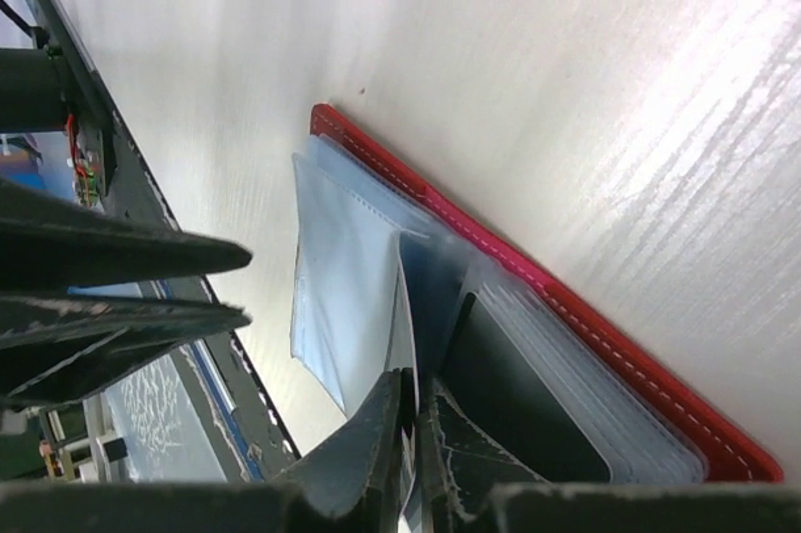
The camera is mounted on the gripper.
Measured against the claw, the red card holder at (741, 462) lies right.
